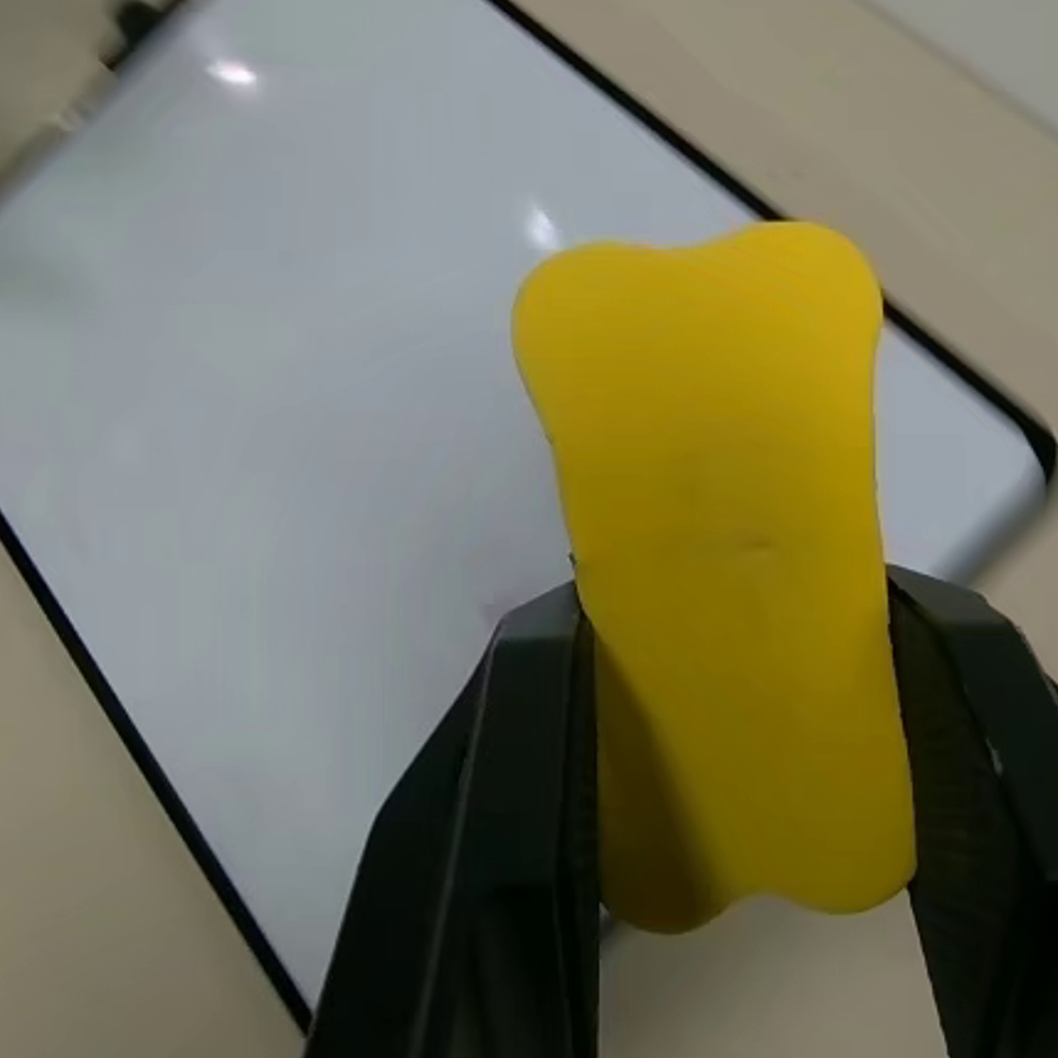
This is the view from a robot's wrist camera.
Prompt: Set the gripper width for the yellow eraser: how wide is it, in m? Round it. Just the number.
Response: 0.03

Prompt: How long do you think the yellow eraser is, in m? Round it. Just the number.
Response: 0.06

